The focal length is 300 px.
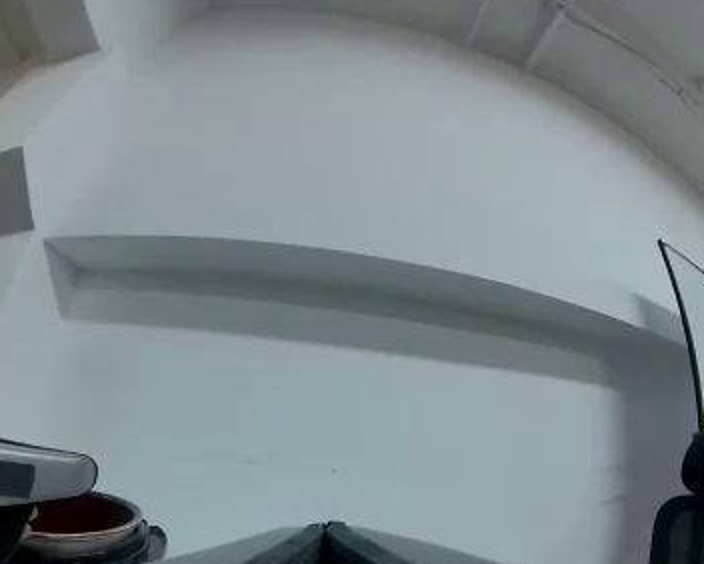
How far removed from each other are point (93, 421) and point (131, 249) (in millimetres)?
406

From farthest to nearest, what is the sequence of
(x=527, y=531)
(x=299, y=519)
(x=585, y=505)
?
(x=585, y=505) → (x=527, y=531) → (x=299, y=519)

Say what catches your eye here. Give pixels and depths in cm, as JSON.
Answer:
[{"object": "pot", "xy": [77, 523], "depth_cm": 22.5}]

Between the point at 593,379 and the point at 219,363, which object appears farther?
the point at 593,379

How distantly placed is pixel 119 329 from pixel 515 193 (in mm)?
1096

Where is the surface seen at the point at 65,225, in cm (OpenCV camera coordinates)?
(-65.4, -18.2, 55.8)

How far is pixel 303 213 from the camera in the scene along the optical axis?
65.0 cm

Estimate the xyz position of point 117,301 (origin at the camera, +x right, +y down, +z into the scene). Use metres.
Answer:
(-0.587, 0.014, 0.647)

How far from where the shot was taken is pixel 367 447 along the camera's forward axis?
0.575 m

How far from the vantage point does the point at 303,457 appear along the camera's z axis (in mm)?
542

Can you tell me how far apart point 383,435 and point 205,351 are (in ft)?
1.461

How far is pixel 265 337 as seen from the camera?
662 mm

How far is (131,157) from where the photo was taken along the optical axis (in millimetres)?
684

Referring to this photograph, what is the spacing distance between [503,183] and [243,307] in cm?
77.7

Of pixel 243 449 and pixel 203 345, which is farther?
pixel 203 345

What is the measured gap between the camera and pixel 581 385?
0.756m

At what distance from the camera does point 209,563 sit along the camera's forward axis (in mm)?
56

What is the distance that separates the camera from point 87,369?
550 millimetres
